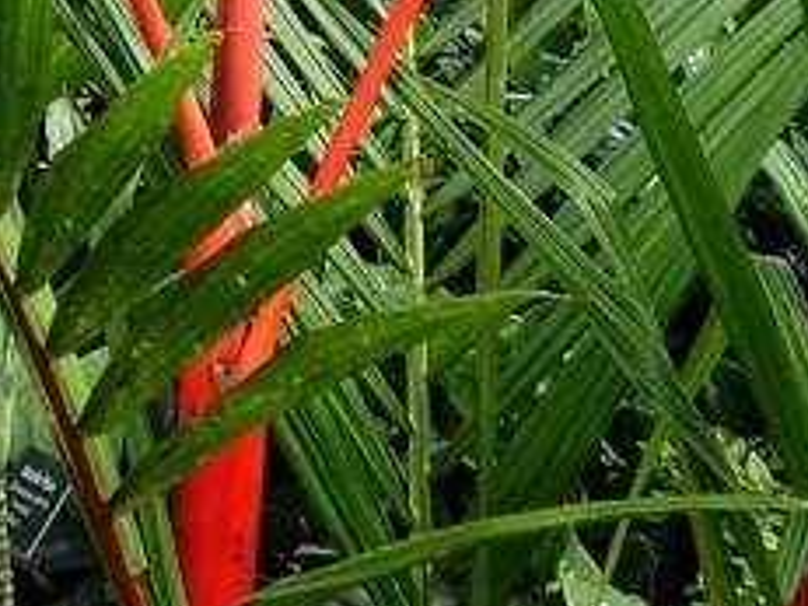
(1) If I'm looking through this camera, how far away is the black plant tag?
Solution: about 1.61 metres
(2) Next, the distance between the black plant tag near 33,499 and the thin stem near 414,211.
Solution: about 0.36 metres
